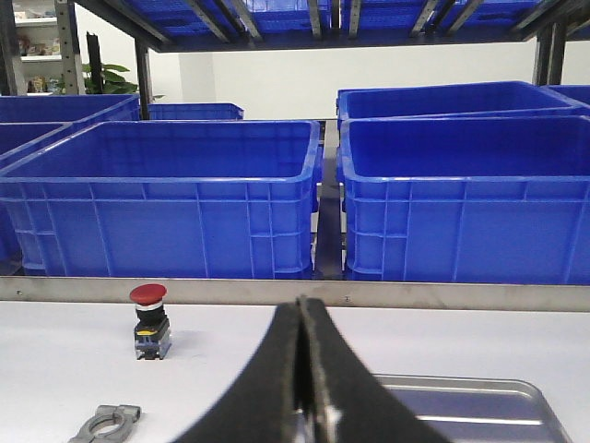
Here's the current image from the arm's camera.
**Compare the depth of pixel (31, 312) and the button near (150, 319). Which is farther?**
pixel (31, 312)

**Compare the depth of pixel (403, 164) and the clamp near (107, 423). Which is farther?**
pixel (403, 164)

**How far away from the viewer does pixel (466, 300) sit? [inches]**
23.1 inches

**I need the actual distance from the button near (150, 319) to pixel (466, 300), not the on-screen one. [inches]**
15.3 inches

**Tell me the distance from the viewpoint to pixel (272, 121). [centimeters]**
83.7 centimeters

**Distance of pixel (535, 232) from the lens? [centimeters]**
55.3 centimeters

